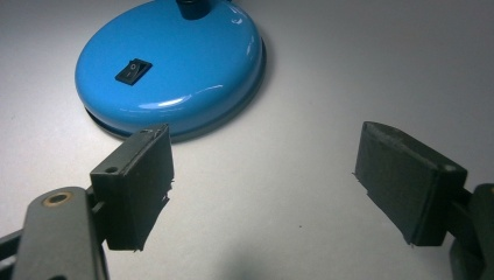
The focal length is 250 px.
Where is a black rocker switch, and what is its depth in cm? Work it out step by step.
Pixel: (133, 71)
Endpoints: (122, 82), (144, 60)
Apparent span = sqrt((144 - 122)^2 + (82 - 60)^2) = 31 px
True span: about 2.0 cm
Distance = focal length * true span / apparent span = 250 * 2.0 / 31 = 16.1 cm
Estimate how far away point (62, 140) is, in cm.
17.3
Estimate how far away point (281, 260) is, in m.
0.121
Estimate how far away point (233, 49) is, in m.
0.171
